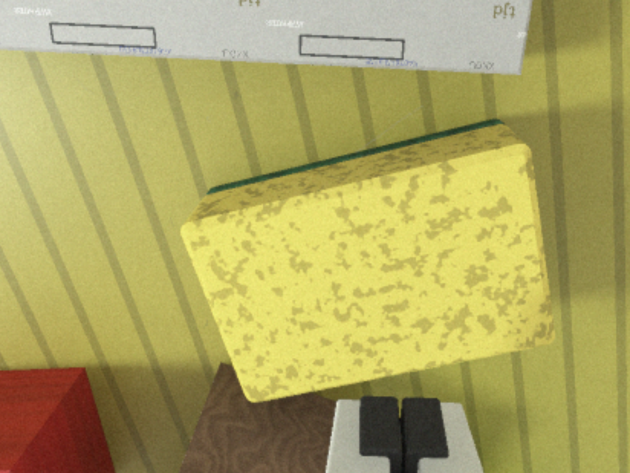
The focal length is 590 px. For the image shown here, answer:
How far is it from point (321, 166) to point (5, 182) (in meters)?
0.094

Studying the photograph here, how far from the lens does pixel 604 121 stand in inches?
6.30

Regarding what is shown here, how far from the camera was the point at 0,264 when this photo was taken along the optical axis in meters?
0.191

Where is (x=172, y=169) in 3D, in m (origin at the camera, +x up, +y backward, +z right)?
(0.019, -0.175, -0.041)

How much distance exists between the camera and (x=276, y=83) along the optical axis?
163mm

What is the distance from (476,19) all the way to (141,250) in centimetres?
11.7

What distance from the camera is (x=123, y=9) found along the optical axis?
0.439 feet

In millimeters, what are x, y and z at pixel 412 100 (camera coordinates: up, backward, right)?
(37, -162, 27)

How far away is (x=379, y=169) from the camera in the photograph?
14.6cm

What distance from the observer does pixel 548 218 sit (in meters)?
0.172

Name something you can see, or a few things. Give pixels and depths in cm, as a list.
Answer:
- sponge (376, 262): 14.7 cm

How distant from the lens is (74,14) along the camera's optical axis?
135mm

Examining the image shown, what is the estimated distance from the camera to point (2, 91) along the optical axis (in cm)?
17.0
